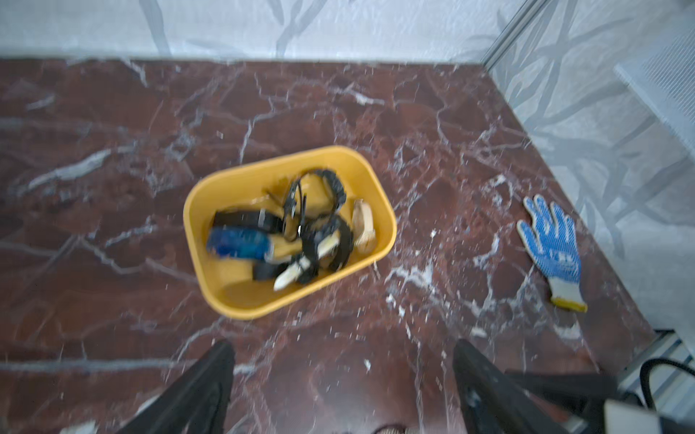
what's the gap in depth from the spot at (247, 275) to the spot at (217, 30)
Give it in centimetres. Roughly is fine. Number only. Answer: 12
How far does the camera sit from the spot at (197, 77)? Give it in centimetres. Roughly is fine. Number only. Answer: 41
What's the range from the camera to the spot at (396, 190)? Give it in centimetres. Roughly is fine. Number only. Answer: 44
depth check: the spot at (342, 83) beyond the spot at (59, 241)? Write 1 for yes and 0 for no. Answer: 1
How far away does the spot at (217, 83) sit from the point where this was shot? Give it in centimetres. Roughly is fine. Number only. Answer: 42
Give me the direct distance from the spot at (217, 30) to the spot at (59, 241). Give it in centimetres. Roughly is fine. Number only. Answer: 39
